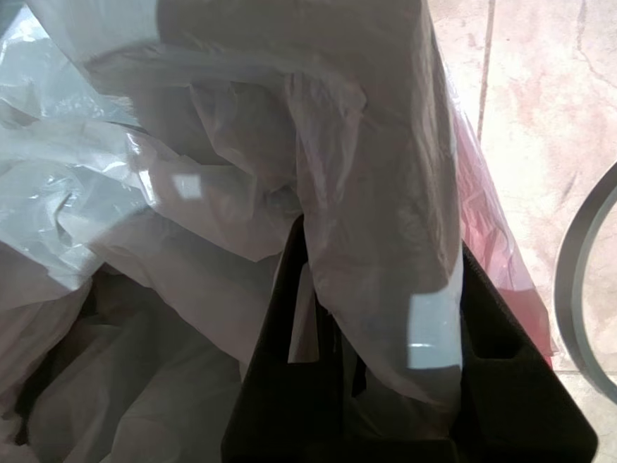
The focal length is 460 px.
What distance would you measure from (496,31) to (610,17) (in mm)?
74

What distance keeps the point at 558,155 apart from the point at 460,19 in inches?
4.26

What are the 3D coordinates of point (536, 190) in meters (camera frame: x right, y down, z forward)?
(0.151, -0.027, 0.293)

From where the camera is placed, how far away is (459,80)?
28.5 cm

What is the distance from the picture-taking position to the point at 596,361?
301mm

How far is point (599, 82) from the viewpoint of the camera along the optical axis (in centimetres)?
28.1

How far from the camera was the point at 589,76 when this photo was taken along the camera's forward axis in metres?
0.281

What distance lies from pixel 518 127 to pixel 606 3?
9.3cm

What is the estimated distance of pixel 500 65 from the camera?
0.927 ft

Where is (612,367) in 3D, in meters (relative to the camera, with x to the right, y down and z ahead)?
(0.212, 0.095, 0.301)

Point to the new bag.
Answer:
[203, 193]

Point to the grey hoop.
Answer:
[572, 278]

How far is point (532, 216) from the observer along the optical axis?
0.295 meters

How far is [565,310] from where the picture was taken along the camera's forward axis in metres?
0.299

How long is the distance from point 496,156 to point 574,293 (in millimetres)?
107

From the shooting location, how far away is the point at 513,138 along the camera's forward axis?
289 mm
